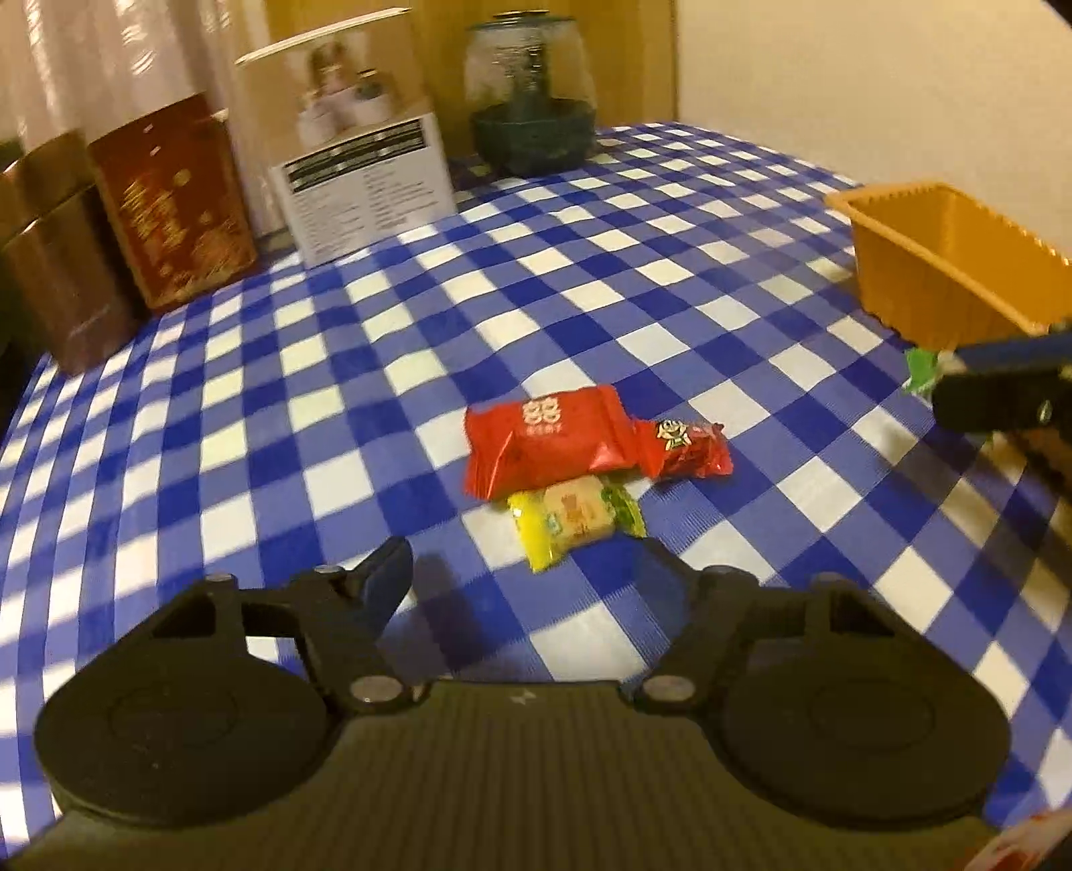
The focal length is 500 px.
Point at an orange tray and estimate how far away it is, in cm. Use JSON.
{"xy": [924, 261], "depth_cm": 17.2}
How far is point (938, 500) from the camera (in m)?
0.15
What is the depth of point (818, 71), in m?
0.38
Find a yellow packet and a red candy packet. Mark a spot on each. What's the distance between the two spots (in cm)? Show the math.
Yellow packet: pixel (560, 518), depth: about 17.0 cm
Red candy packet: pixel (541, 443), depth: about 17.9 cm
Difference across the image: about 2.7 cm
Depth difference = 17.9 - 17.0 = 0.9 cm
Straight-line distance = sqrt(difference across the image^2 + depth difference^2) = sqrt(2.7^2 + 0.9^2) = 2.8 cm
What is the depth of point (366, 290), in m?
0.32
